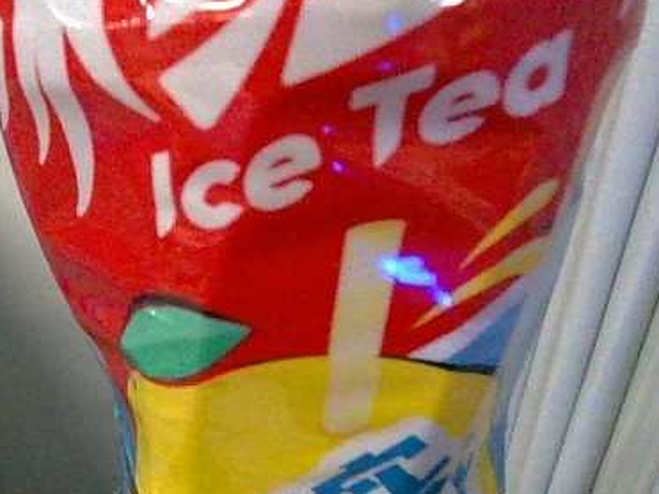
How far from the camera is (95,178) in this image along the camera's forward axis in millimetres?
60

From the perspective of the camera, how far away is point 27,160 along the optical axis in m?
0.062

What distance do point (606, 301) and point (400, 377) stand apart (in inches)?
17.35

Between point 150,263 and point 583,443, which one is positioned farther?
point 583,443

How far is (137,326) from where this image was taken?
0.198ft

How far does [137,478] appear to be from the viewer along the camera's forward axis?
6.5cm

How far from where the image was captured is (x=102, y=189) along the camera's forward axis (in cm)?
6.0

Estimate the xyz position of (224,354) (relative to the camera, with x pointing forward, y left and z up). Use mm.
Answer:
(60, 9, -9)

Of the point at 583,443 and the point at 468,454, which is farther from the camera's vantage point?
the point at 583,443

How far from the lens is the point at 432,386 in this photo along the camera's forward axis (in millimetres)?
62

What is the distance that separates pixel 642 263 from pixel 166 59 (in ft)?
1.398

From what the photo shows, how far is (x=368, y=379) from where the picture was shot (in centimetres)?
6.1

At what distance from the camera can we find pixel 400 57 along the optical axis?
57 mm

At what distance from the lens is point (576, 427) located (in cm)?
50.0

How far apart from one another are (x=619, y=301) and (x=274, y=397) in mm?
432

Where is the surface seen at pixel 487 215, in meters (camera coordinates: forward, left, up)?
(0.062, -0.013, 0.002)

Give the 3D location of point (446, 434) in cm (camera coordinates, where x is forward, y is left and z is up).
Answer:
(6.3, -1.0, -1.7)
